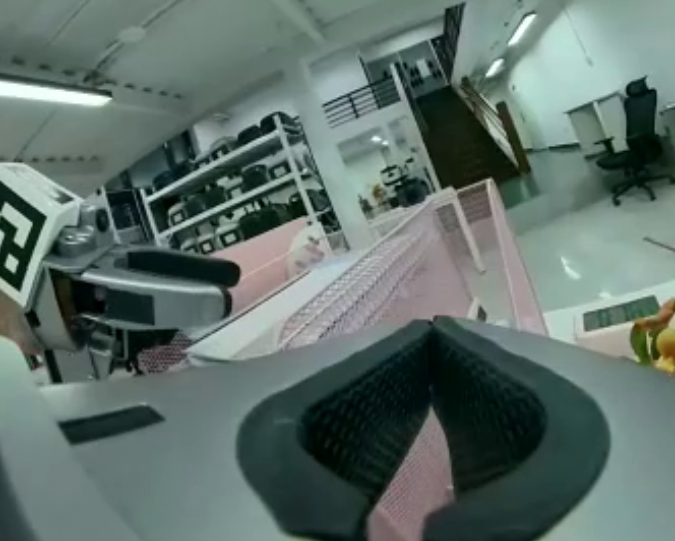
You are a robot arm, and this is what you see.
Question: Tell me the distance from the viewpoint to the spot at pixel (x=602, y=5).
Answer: 1.61 metres

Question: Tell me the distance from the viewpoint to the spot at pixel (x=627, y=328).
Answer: 0.29 metres

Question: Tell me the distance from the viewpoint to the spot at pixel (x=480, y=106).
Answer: 4.43 metres

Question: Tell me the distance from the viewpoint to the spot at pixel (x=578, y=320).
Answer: 0.36 metres

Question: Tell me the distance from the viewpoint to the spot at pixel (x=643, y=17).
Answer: 1.23 metres

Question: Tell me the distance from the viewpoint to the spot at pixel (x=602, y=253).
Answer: 1.69 metres

